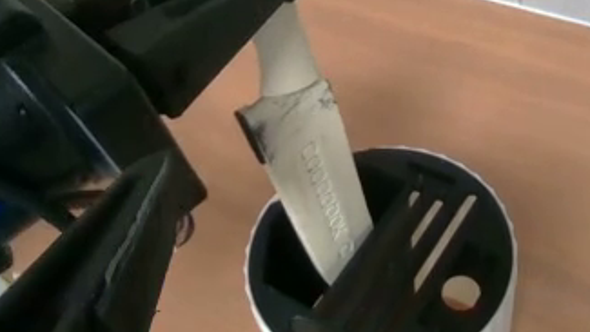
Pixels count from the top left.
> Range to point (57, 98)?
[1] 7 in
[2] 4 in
[1]
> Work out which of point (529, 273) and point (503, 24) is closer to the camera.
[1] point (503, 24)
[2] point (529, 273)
[2]
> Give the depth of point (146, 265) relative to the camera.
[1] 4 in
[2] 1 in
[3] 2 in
[1]
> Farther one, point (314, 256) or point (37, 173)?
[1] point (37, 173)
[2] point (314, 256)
[2]
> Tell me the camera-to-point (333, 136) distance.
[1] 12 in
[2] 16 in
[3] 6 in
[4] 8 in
[1]
